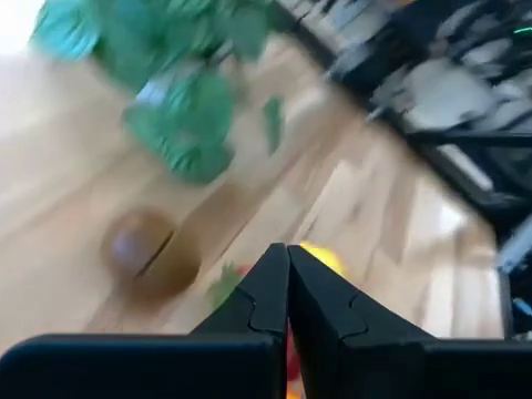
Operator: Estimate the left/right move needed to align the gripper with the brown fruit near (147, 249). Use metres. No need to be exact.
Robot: Left 0.07 metres.
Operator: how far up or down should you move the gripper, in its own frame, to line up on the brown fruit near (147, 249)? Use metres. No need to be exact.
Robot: Down 0.05 metres.
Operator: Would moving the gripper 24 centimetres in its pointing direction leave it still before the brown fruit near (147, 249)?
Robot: No.
